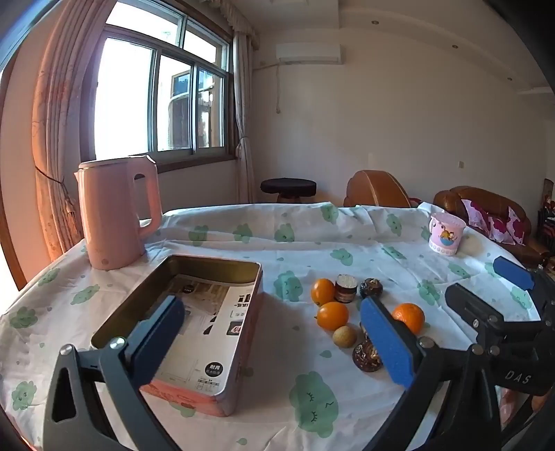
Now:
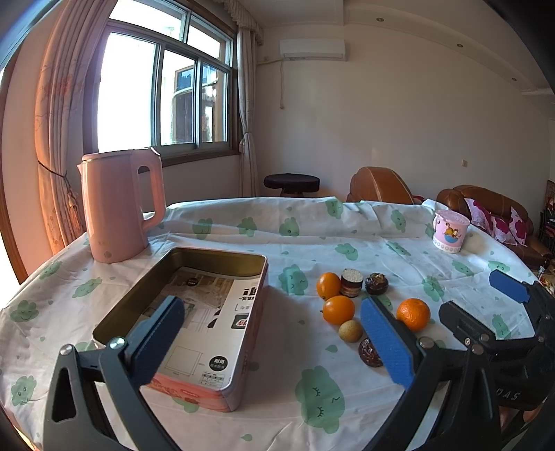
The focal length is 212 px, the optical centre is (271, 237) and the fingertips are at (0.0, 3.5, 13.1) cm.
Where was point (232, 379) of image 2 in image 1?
[226, 384]
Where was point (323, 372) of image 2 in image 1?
[317, 377]
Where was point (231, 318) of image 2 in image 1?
[226, 325]
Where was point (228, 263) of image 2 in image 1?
[223, 270]
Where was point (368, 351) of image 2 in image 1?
[361, 357]
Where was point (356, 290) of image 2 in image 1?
[351, 296]
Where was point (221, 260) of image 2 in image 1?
[216, 267]
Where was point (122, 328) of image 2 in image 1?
[120, 334]
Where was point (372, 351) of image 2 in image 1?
[365, 356]
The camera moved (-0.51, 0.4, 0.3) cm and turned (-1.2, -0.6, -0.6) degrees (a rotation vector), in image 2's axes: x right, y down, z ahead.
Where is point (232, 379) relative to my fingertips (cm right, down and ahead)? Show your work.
Match in image 1: (226, 384)
Lens distortion: too large to triangulate
Estimated depth ≈ 12.4 cm
Right of the camera ≈ -2.8 cm
Down from the camera ≈ 10.0 cm
Offset = (right, down, depth) - fingertips = (-2.8, 10.0, 12.4) - (0.0, 3.5, 13.1) = (-2.8, 6.5, -0.7) cm
Between the fingers? no
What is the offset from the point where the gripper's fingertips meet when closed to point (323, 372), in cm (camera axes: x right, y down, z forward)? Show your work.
Match in image 1: (317, 377)
Lens distortion: too large to triangulate
Estimated depth ≈ 17.1 cm
Right of the camera ≈ 5.1 cm
Down from the camera ≈ 13.0 cm
Offset = (right, down, depth) - fingertips = (5.1, 13.0, 17.1) - (0.0, 3.5, 13.1) = (5.1, 9.5, 4.0) cm
Between the fingers? no
